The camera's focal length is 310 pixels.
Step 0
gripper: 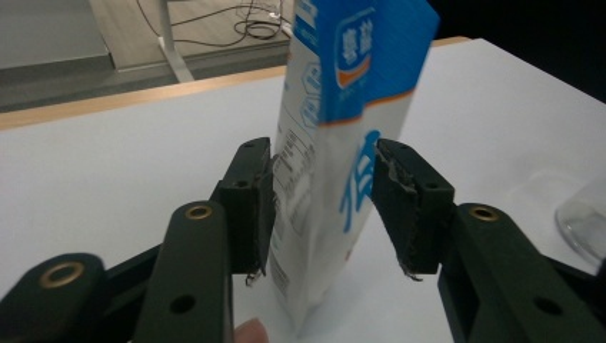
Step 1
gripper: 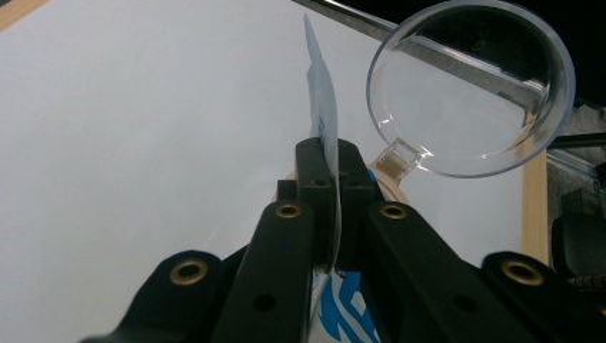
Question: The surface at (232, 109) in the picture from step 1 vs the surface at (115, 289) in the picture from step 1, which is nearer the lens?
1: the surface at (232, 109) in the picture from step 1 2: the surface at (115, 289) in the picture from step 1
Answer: 2: the surface at (115, 289) in the picture from step 1

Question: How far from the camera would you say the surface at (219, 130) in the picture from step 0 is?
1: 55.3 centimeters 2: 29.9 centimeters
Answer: 2: 29.9 centimeters

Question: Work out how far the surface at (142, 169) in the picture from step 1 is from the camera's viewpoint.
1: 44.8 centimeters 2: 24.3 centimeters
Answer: 2: 24.3 centimeters

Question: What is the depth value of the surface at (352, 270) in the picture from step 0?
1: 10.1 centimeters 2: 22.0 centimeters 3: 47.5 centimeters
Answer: 2: 22.0 centimeters

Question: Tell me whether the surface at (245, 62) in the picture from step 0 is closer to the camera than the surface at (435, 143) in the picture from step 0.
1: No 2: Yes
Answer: 1: No

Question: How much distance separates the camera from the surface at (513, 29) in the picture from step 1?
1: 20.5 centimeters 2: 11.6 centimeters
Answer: 2: 11.6 centimeters

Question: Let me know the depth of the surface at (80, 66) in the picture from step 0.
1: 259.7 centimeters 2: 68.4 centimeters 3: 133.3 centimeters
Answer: 3: 133.3 centimeters

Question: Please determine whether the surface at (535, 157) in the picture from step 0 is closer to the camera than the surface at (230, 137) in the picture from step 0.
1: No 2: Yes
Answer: 1: No

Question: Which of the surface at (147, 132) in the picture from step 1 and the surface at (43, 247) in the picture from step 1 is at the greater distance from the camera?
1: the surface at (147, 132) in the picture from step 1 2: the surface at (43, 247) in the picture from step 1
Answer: 1: the surface at (147, 132) in the picture from step 1

